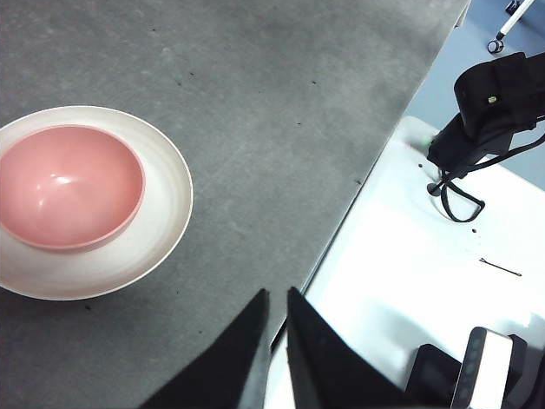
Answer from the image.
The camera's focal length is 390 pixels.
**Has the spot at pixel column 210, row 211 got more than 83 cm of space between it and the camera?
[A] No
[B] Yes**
A

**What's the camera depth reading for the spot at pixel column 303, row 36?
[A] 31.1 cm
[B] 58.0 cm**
B

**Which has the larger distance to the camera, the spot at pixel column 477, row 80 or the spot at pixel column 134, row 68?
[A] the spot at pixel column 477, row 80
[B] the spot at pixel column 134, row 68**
B

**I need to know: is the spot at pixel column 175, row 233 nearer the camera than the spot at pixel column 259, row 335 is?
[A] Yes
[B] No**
B

